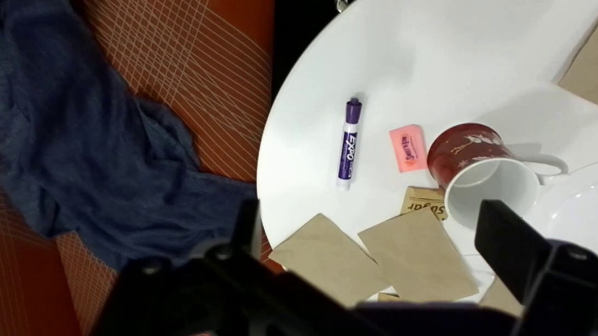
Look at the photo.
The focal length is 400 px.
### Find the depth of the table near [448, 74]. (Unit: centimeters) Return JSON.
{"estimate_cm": 44.9}

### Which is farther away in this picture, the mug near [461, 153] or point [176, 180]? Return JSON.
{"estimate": "point [176, 180]"}

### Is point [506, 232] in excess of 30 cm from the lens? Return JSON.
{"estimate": false}

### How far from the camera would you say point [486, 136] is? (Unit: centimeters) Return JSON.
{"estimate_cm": 45.2}

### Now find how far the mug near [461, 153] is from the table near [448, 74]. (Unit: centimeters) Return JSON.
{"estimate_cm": 9.1}

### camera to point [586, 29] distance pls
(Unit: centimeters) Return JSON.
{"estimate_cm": 41.9}

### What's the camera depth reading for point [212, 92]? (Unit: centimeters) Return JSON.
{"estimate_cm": 75.1}

